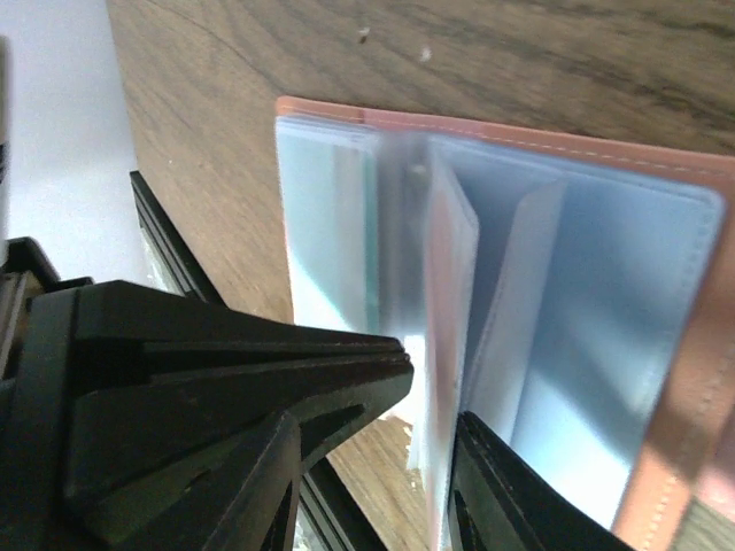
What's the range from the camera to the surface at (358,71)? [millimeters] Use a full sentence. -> The range from the camera to the surface at (358,71) is 133 millimeters.
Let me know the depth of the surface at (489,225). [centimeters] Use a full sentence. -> From the lens, the surface at (489,225) is about 10.5 centimeters away.
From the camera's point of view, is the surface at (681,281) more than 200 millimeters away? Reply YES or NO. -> NO
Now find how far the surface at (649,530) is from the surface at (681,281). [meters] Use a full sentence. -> The distance of the surface at (681,281) from the surface at (649,530) is about 0.056 meters.
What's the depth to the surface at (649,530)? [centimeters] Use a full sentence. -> The camera sees the surface at (649,530) at a depth of 9.4 centimeters.
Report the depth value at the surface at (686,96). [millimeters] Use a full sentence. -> The surface at (686,96) lies at roughly 70 millimeters from the camera.
